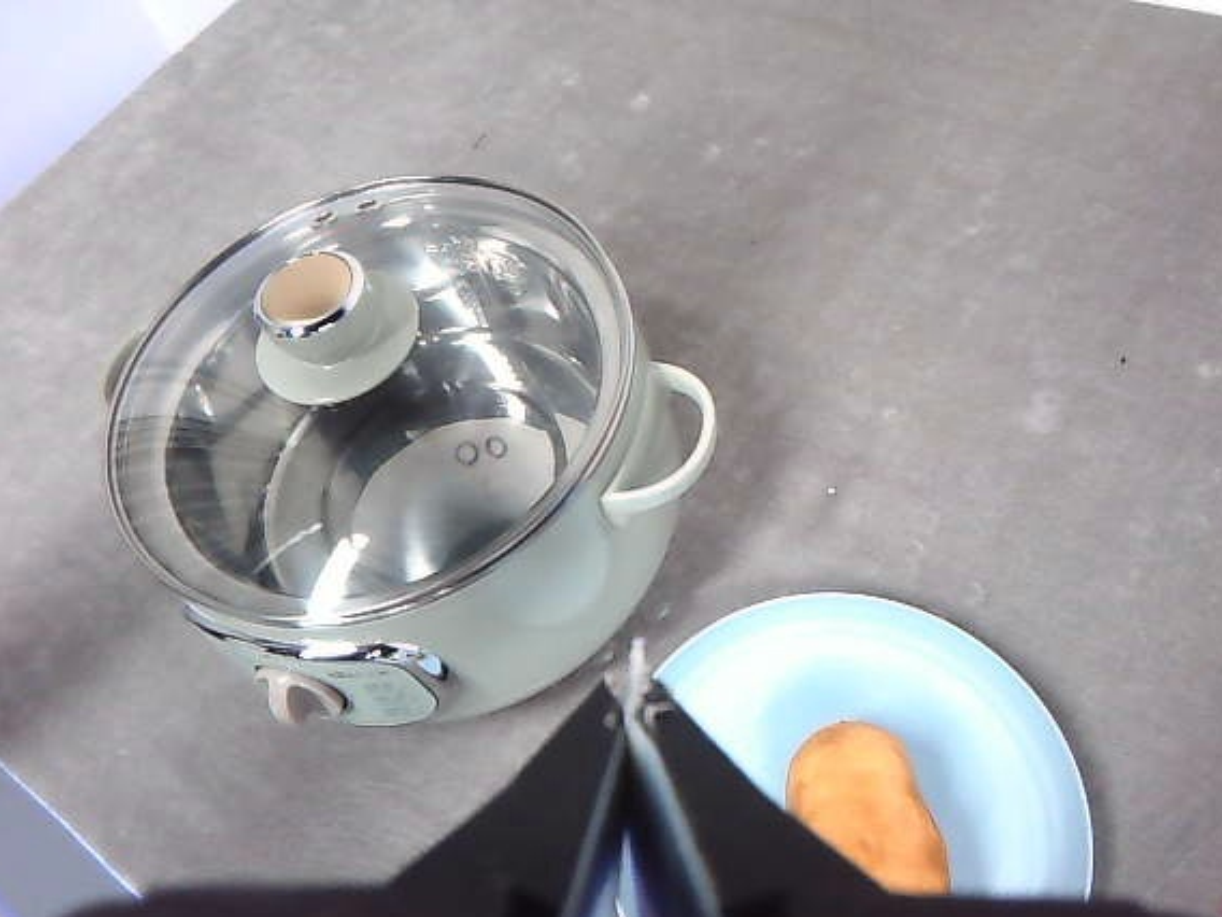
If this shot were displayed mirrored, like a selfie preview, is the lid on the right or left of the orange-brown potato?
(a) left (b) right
b
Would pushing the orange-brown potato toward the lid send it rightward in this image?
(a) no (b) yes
a
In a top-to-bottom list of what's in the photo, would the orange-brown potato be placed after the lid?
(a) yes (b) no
a
